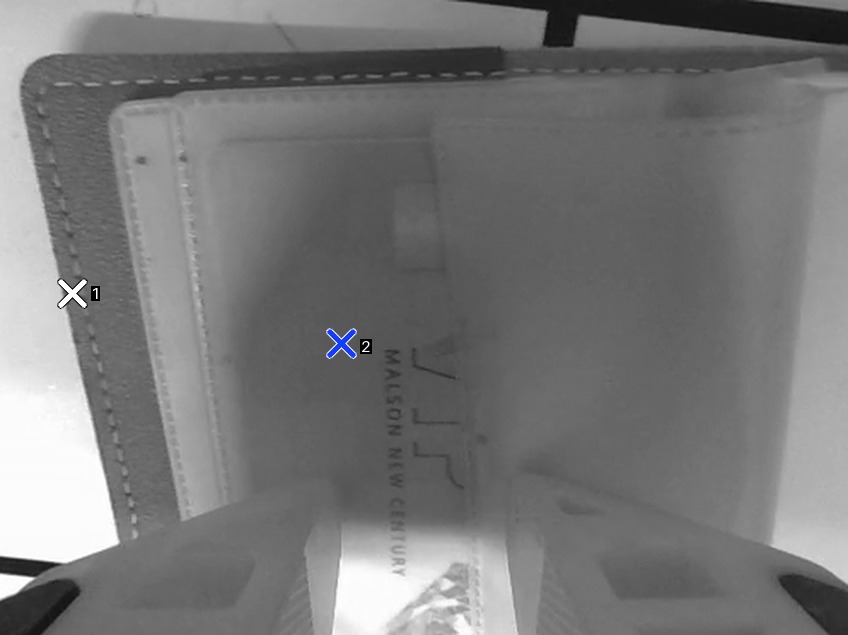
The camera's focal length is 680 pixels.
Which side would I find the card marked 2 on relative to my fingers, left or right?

left

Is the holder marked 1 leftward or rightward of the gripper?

left

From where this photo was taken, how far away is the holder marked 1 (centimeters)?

around 9.5 cm

